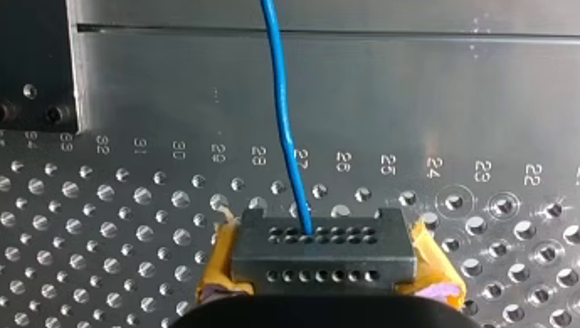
Operator: Quick one: pixel <36, 153> nearer the lens than pixel <478, 59>?
Robot: No
Operator: Out of pixel <140, 71> and pixel <525, 132>, which is closer in?
Robot: pixel <525, 132>
Operator: Give me the range from the camera to pixel <345, 137>. Give it in cm. Roughly is fine.
Robot: 22
